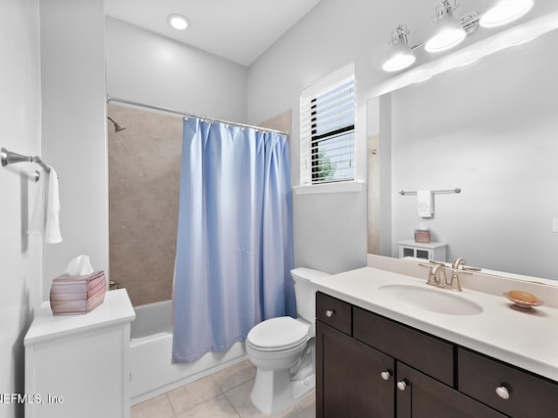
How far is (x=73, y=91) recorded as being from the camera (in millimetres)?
1427

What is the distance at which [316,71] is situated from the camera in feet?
6.69

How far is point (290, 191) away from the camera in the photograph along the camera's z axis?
7.71 feet

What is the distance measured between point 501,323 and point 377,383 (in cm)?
50

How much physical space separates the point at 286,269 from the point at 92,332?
1.57 metres

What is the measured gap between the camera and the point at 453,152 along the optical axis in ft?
4.21

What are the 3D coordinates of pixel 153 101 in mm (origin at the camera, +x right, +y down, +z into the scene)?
(-1184, -1013, 2305)

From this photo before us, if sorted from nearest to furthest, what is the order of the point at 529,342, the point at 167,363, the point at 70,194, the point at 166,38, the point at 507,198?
the point at 529,342, the point at 507,198, the point at 70,194, the point at 167,363, the point at 166,38

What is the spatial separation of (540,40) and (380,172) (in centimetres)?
82

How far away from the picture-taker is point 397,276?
1454mm

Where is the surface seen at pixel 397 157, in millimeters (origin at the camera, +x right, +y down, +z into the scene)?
(699, -309, 1527)

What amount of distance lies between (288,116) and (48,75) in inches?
66.3

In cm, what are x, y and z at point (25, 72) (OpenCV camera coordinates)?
(-113, -61, 107)

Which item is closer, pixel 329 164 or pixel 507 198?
pixel 507 198

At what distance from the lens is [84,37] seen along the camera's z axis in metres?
1.46

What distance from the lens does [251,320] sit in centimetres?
207

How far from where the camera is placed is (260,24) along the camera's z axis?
7.25ft

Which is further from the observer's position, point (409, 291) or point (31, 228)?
point (409, 291)

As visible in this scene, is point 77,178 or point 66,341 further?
point 77,178

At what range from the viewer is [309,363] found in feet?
6.08

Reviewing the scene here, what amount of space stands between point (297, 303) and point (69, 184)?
1.73 m

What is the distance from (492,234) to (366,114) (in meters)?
0.98

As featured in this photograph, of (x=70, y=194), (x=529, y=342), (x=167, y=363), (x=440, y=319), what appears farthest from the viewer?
(x=167, y=363)
